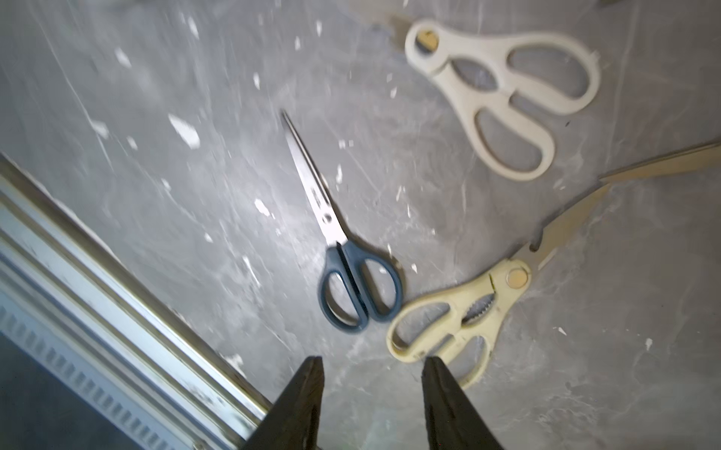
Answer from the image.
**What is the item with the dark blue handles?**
A pair of scissors

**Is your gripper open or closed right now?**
Open

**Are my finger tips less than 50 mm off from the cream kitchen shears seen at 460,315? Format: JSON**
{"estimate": false}

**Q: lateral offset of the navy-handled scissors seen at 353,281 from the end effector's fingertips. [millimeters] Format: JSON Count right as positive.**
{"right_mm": -13}

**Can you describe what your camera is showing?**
Several pairs of scissors with differently coloured handles lie on a scuffed grey surface beside a metal rail, with two dark gripper fingers at the bottom edge.

